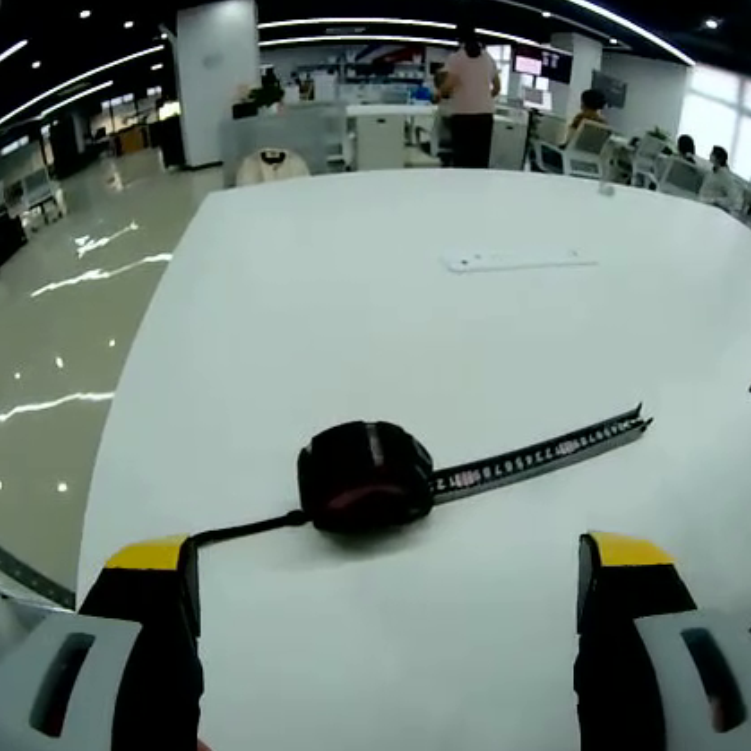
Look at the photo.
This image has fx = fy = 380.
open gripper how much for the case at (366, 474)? Approximately 8.6 centimeters
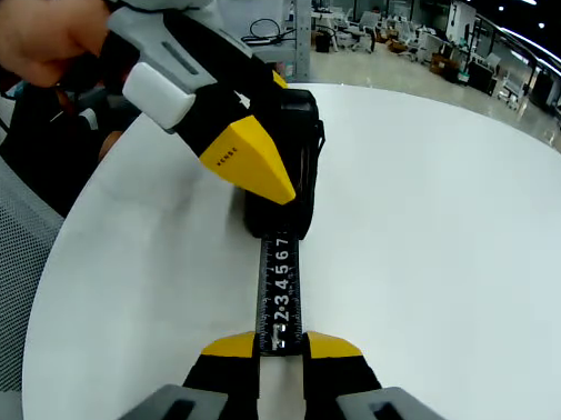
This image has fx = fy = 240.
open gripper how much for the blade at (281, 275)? Approximately 2.3 centimeters
